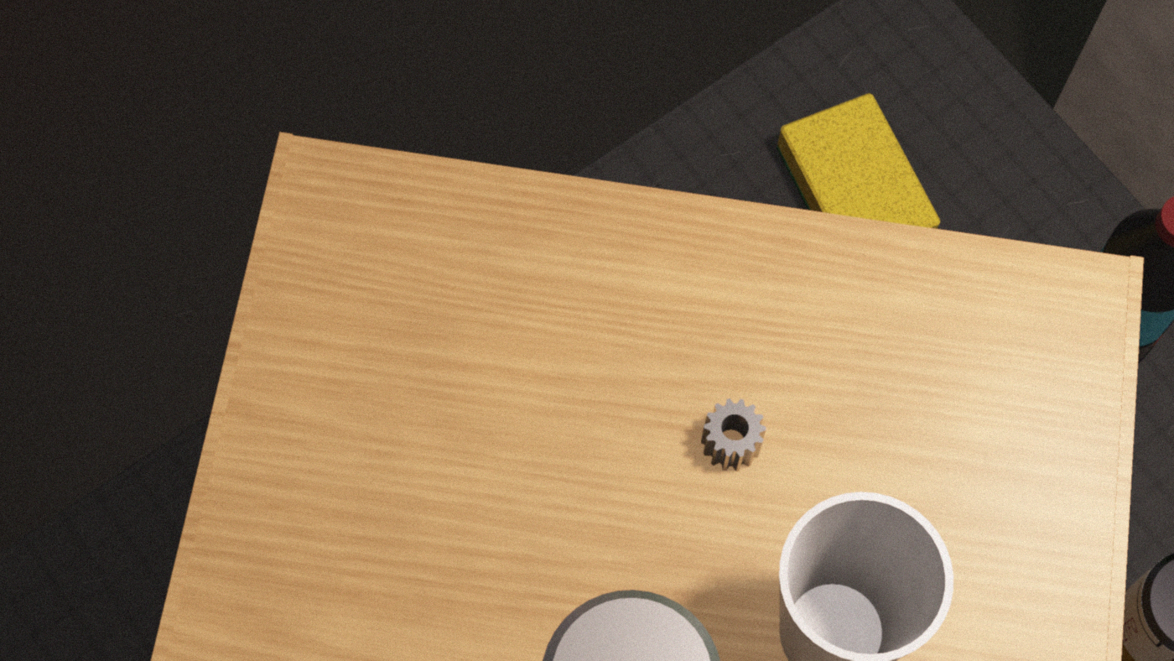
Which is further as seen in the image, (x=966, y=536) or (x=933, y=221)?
(x=933, y=221)

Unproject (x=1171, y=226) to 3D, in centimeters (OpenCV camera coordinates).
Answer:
(35.0, -6.2, 113.8)

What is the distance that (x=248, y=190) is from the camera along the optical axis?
84.87 inches

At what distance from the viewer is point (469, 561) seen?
82.4cm

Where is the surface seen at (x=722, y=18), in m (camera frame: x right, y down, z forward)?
(0.160, -0.368, 2.241)

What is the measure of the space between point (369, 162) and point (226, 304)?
1.247 m

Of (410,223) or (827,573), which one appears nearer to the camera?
(827,573)

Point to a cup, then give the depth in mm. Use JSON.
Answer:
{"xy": [862, 580], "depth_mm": 805}

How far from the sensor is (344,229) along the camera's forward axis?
0.881 metres

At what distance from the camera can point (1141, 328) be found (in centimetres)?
122.3

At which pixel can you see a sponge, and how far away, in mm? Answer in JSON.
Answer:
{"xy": [854, 165], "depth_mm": 1320}

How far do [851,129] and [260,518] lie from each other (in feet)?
2.091

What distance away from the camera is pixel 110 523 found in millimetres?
1257

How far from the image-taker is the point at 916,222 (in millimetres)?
1304

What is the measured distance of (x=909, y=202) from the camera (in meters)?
1.310

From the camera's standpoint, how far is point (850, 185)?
1314 millimetres

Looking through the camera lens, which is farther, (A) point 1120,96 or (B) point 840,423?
(A) point 1120,96

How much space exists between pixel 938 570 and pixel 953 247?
0.664ft
